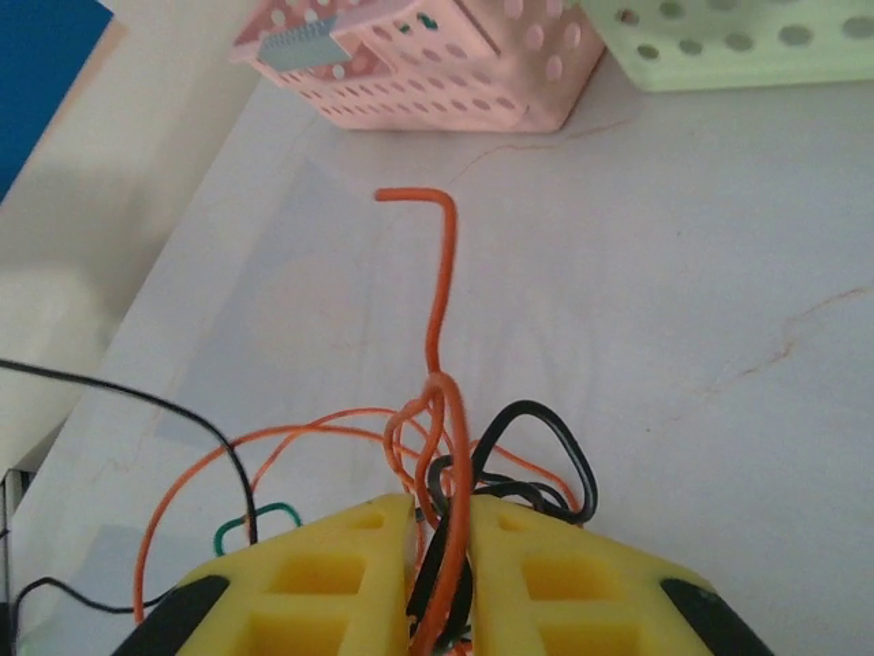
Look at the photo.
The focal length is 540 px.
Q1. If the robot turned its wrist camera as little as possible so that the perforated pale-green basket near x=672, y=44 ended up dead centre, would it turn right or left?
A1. right

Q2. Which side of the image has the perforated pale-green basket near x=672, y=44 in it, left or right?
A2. right

